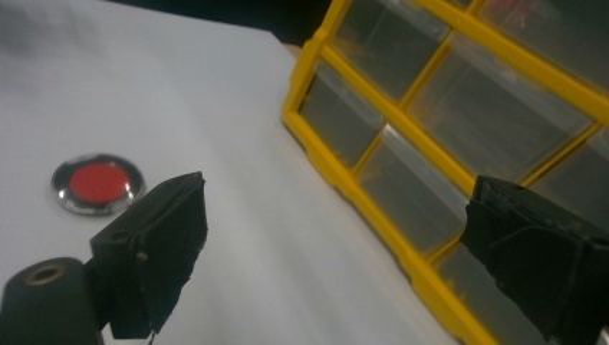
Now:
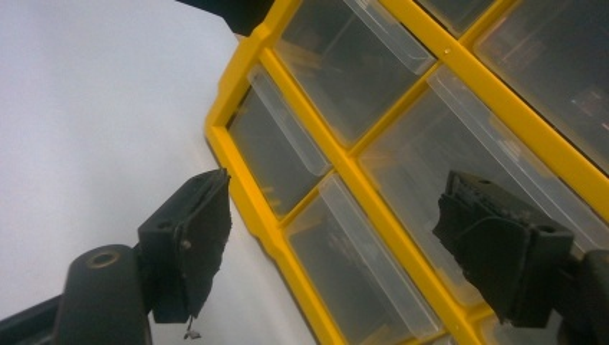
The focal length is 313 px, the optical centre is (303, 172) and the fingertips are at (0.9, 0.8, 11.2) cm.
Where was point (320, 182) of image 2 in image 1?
[380, 132]
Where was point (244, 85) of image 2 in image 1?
[311, 76]
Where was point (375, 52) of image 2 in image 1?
[407, 32]
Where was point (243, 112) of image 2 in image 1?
[309, 99]
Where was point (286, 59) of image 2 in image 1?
[341, 50]
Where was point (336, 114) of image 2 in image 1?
[385, 81]
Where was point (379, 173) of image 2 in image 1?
[424, 117]
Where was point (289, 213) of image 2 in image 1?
[357, 163]
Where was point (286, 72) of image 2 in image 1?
[342, 59]
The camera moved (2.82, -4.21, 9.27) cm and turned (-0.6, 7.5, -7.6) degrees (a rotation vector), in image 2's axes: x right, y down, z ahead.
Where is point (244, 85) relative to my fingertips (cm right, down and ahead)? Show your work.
Match in image 1: (311, 76)
Lens distortion: small
Corrected for the turn = (311, 76) rotated by (0.6, -7.5, 7.6) degrees = (283, 71)
Shift in x = 283 − 244 = 39 px
Pixels from centre = 283 − 303 = -20 px
Depth = (focal length × move right − pixels from centre × move ahead) ÷ shift = (313 × 2.82 − (-20) × 9.27) ÷ 39 = (882.66 − (-185.4)) ÷ 39 = 1068.06 ÷ 39 = 27.4 cm
Right of the camera = (x − centre x) × depth ÷ focal length = (244 − 303) × 27.4 ÷ 313 = -5.2 cm
Down from the camera = (y − centre y) × depth ÷ focal length = (85 − 172) × 27.4 ÷ 313 = -7.6 cm
From the fingertips = (right, down, depth) − fingertips = (-5.2, -7.6, 27.4) − (0.9, 0.8, 11.2) = (-6.1, -8.4, 16.2) cm
Between the fingers? no
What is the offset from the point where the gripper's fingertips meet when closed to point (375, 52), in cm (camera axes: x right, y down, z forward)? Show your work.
Match in image 1: (407, 32)
Lens distortion: small
Corrected for the turn = (407, 32) rotated by (0.6, -7.5, 7.6) degrees = (381, 45)
Shift in y = 45 − 52 = -7 px, too small to triangulate
Depth by eye ≈ 20.1 cm
Right of the camera = (x − centre x) × depth ÷ focal length = (375 − 303) × 20.1 ÷ 313 = 4.6 cm
Down from the camera = (y − centre y) × depth ÷ focal length = (52 − 172) × 20.1 ÷ 313 = -7.7 cm
From the fingertips = (right, down, depth) − fingertips = (4.6, -7.7, 20.1) − (0.9, 0.8, 11.2) = (3.7, -8.5, 8.9) cm
Between the fingers? no
